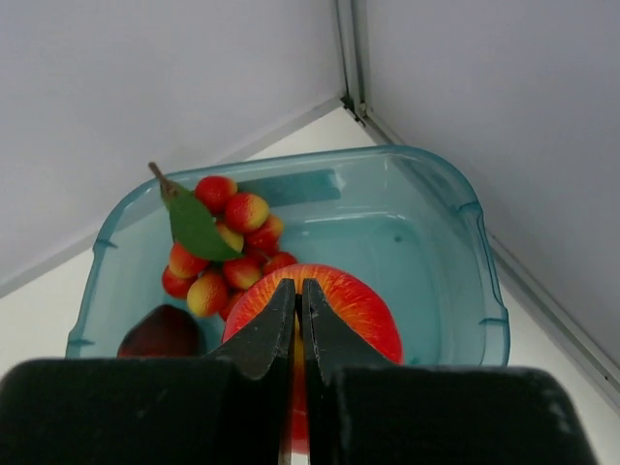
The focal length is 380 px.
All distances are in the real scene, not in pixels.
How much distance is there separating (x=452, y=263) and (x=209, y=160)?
13.34 inches

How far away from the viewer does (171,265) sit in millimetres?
356

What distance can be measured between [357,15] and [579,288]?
36.1cm

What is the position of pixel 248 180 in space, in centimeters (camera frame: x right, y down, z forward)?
(-6.3, -5.7, 39.2)

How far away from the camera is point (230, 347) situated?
3.27 inches

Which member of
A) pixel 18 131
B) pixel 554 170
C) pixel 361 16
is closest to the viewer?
pixel 554 170

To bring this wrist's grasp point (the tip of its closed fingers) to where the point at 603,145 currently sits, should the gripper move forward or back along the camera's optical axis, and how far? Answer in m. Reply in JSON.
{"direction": "forward", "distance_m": 0.089}

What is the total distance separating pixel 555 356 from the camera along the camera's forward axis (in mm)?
331

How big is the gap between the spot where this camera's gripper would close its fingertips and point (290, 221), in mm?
287

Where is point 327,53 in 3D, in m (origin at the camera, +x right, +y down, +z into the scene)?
(0.023, -0.234, 0.485)

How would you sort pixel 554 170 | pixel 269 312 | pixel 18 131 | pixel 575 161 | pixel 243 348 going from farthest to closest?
1. pixel 18 131
2. pixel 554 170
3. pixel 575 161
4. pixel 269 312
5. pixel 243 348

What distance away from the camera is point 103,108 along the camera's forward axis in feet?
1.293

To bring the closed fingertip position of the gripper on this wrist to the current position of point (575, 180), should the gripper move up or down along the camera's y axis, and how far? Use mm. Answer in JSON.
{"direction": "up", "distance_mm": 60}

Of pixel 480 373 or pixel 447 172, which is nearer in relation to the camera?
pixel 480 373

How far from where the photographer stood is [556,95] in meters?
0.250

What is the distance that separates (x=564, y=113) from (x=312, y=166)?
21.0 cm

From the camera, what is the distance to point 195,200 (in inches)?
12.91

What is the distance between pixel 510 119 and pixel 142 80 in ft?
1.164

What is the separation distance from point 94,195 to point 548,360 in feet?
1.714

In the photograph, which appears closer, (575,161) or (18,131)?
(575,161)

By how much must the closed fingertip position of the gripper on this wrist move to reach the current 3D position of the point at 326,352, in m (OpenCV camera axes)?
(0.007, 0.004, -0.070)

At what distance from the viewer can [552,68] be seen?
9.52 inches

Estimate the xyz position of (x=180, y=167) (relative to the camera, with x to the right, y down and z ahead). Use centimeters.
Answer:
(-17.2, -9.1, 50.3)

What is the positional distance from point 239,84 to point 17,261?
0.362 metres

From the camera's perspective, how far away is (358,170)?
14.89 inches

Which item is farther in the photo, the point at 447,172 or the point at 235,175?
the point at 235,175

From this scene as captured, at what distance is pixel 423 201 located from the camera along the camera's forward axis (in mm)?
385
